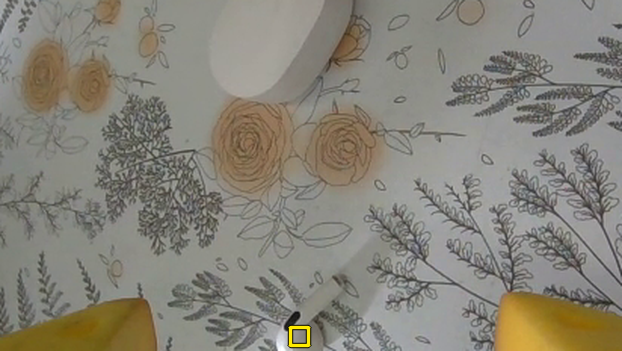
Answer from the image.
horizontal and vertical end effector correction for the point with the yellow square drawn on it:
0.7 cm left; 8.4 cm down
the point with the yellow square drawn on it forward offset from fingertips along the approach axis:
7.7 cm
